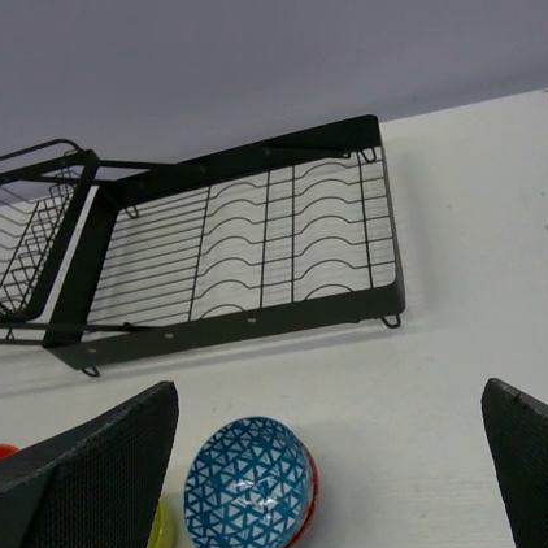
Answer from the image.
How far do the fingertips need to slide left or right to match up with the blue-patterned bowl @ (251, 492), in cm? That's 7.0 cm to the left.
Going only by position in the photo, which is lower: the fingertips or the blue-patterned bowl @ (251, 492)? In the photo, the blue-patterned bowl @ (251, 492) appears lower than the fingertips.
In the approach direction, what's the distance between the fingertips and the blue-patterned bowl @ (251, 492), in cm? 8.3 cm in the pointing direction.
